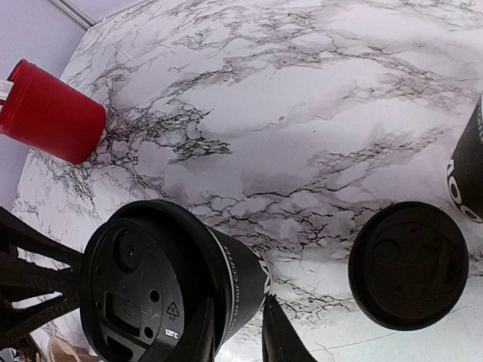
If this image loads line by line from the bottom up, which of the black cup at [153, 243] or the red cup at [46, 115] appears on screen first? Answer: The black cup
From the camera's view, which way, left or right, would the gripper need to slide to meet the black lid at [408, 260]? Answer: Right
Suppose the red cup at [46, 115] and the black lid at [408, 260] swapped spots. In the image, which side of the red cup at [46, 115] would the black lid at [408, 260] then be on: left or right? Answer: Left
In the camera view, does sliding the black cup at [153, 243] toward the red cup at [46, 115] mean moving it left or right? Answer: Left
